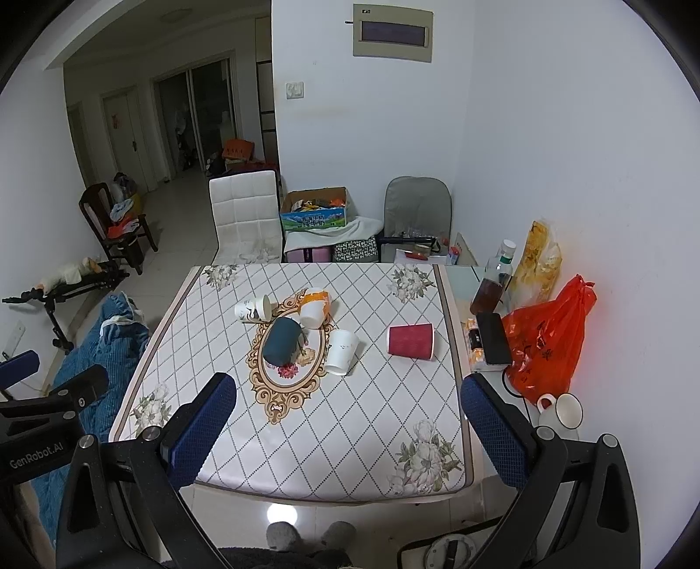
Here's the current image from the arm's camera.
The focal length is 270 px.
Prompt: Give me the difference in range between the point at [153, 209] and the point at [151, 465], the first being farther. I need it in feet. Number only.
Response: 10

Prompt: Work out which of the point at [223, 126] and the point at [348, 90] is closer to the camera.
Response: point at [348, 90]

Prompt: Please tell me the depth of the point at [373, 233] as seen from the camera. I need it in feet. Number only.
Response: 5

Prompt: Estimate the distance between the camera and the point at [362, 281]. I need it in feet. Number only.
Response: 3

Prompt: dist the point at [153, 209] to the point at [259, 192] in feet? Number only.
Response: 10

